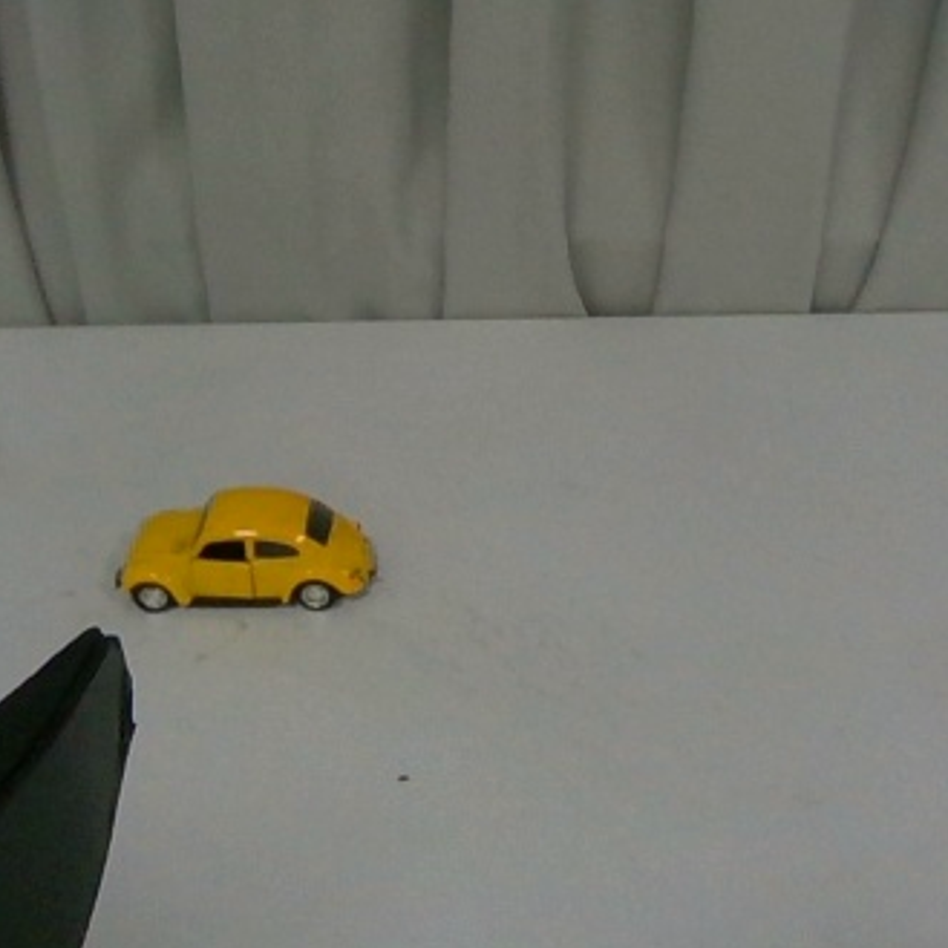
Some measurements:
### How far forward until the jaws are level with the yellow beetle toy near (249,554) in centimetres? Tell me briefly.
Roughly 28.1 cm.

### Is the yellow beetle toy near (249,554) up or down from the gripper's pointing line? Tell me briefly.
Go down.

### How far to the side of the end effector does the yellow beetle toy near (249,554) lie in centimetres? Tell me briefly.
8.7 cm left.

